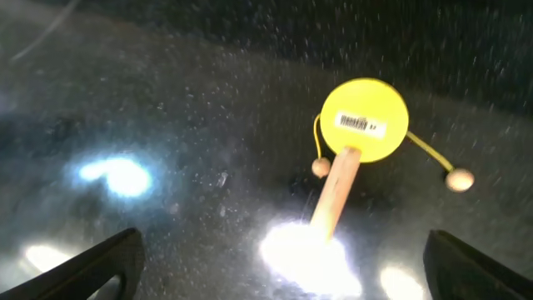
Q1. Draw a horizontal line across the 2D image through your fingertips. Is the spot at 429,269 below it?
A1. Yes.

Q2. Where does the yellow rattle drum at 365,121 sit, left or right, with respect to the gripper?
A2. The lateral correction needed for the yellow rattle drum at 365,121 is to the right.

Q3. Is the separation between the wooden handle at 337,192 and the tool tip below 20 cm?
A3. Yes

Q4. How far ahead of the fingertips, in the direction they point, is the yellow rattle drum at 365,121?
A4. For the fingertips to be even with the yellow rattle drum at 365,121, the arm must advance 7.5 cm.

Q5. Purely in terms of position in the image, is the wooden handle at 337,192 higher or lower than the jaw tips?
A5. The wooden handle at 337,192 is higher in the image.

